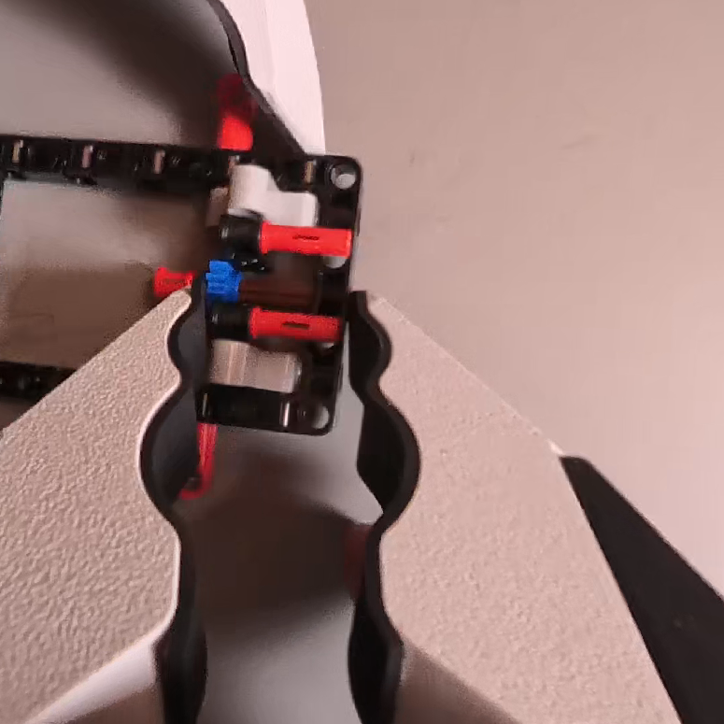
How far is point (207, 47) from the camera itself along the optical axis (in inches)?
6.54

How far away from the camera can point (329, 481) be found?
158 mm

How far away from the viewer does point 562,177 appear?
163 mm

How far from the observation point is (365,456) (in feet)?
0.370

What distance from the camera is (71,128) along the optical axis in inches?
6.48

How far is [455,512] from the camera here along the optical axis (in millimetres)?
86

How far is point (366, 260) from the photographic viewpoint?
162 mm
